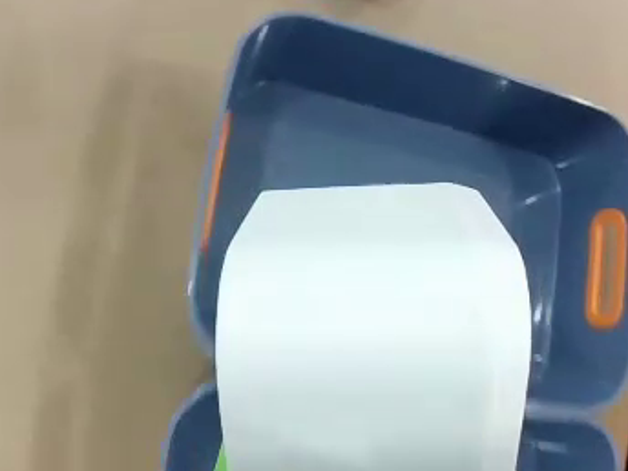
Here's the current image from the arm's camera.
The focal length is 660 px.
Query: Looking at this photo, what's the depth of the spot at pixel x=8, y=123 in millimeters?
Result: 405 millimetres.
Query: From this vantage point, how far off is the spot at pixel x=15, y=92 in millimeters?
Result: 409 millimetres.
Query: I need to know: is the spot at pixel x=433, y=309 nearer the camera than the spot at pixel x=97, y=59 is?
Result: Yes.
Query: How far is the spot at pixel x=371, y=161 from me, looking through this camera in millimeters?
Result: 458 millimetres.
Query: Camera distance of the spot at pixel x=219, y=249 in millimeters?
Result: 417 millimetres.
